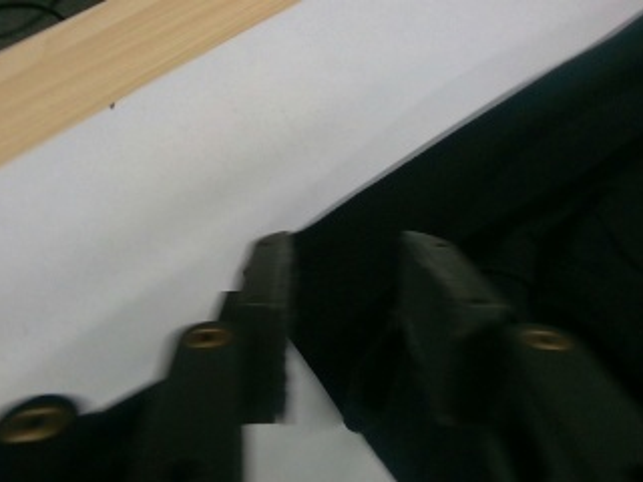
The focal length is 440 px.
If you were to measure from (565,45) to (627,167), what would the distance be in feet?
0.260

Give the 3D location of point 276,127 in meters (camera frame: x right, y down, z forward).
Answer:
(-0.023, -0.056, 0.216)

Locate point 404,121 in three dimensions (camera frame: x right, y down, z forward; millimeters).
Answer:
(41, -59, 218)

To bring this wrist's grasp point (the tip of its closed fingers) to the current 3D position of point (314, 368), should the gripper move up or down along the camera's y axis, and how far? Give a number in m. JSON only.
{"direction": "down", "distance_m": 0.043}

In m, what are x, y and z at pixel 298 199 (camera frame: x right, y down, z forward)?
(-0.011, -0.019, 0.201)

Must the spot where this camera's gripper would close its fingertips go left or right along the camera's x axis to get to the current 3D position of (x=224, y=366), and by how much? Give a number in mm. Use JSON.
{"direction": "left", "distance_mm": 21}

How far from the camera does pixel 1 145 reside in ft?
0.772

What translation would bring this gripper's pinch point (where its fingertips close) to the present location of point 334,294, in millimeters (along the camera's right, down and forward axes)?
(-1, 14, 66)

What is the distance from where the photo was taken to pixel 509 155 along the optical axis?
0.683ft

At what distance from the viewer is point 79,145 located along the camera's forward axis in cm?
21.0

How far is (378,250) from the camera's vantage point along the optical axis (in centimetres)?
18.5

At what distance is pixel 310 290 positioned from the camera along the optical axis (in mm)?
180

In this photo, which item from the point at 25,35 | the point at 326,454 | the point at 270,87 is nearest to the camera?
the point at 326,454

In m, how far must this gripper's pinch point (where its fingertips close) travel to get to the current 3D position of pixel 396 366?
0.075

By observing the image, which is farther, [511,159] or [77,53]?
[77,53]

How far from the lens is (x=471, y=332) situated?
7.0cm

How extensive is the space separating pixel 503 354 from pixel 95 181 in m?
0.197

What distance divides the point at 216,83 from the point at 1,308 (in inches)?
5.69

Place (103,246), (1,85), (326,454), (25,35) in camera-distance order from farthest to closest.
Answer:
(25,35), (1,85), (103,246), (326,454)

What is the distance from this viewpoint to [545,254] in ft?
0.600

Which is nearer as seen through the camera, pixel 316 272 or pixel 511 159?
pixel 316 272

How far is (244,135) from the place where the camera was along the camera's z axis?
0.214m

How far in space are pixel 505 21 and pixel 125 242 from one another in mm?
232

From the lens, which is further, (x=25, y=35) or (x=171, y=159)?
(x=25, y=35)

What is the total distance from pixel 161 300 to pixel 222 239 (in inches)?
1.43

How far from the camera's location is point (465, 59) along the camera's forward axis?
23.3 cm

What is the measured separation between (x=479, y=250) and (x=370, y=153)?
0.221 feet
